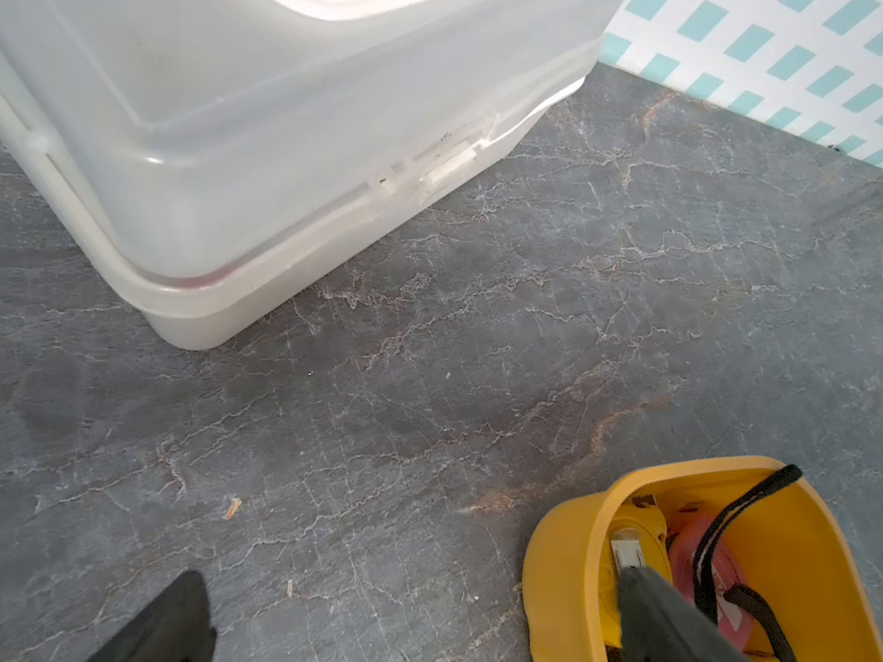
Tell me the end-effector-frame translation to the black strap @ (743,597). 17.5 centimetres to the right / 13.6 centimetres down / 9.8 centimetres forward
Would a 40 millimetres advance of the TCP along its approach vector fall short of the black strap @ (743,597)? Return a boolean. true
